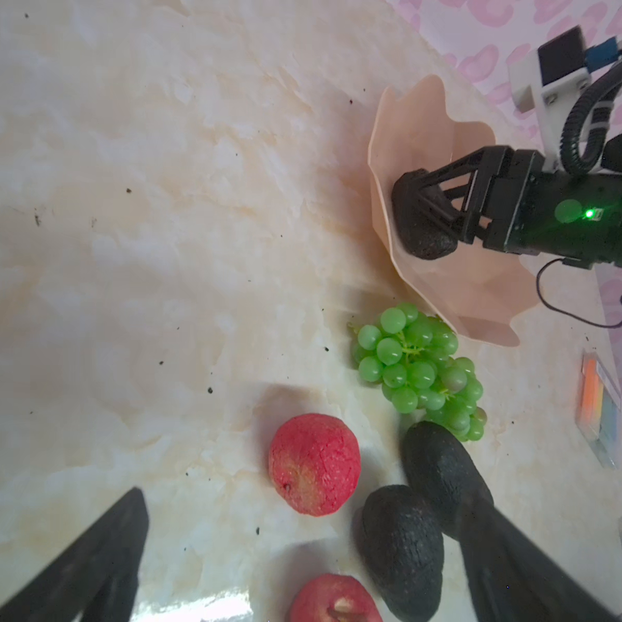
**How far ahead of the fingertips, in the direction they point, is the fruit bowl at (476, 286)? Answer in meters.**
0.288 meters

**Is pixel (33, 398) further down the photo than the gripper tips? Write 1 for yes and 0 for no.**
0

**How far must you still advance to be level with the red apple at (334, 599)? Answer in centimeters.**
4.7 centimeters

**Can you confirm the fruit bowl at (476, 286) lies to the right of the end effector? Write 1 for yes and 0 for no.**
1

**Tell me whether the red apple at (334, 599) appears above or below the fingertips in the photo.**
below

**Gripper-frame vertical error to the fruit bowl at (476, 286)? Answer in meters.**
0.062 meters down

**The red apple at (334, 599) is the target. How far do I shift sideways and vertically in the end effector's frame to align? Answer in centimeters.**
2.1 centimeters to the right, 14.0 centimeters down

